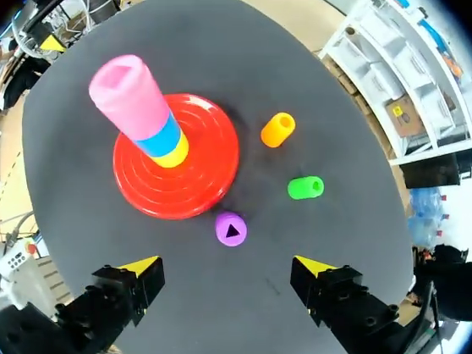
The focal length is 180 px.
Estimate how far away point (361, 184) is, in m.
0.25
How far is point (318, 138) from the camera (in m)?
0.24
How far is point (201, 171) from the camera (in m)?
0.21
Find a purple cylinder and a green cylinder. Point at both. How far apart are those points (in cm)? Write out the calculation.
Purple cylinder: at (231, 229), depth ≈ 18.1 cm
Green cylinder: at (304, 188), depth ≈ 19.9 cm
Offset across the image ≈ 9.6 cm
Depth offset = 19.9 - 18.1 = 1.8 cm
Total distance = √(offset across the image² + depth offset²) = √(9.6² + 1.8²) = 9.8 cm
